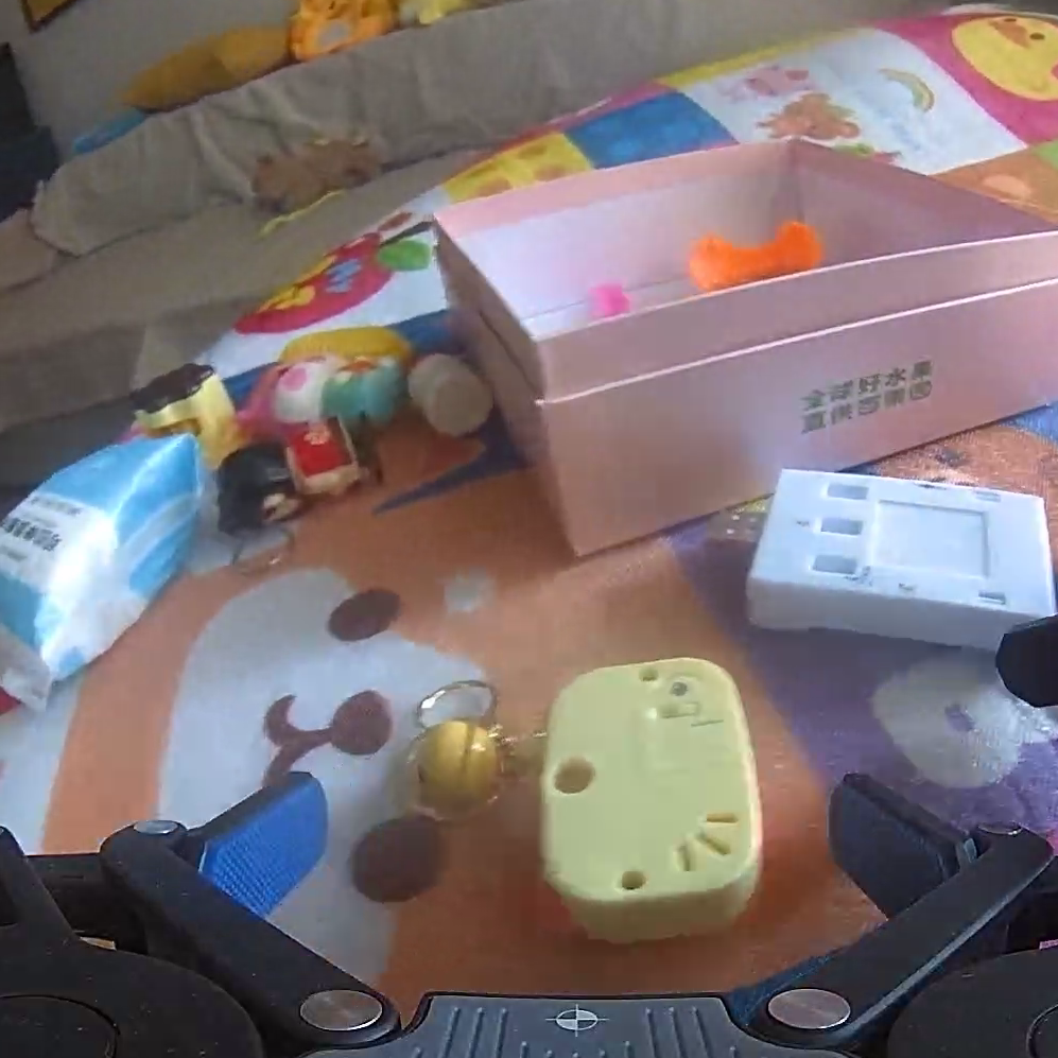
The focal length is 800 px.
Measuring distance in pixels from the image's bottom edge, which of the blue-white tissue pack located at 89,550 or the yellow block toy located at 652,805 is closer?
the yellow block toy
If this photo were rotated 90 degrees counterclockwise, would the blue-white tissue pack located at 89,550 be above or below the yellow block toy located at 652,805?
below
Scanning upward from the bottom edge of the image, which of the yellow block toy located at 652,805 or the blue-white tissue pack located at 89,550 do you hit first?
the yellow block toy
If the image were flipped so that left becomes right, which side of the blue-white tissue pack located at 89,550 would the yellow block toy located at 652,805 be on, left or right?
left
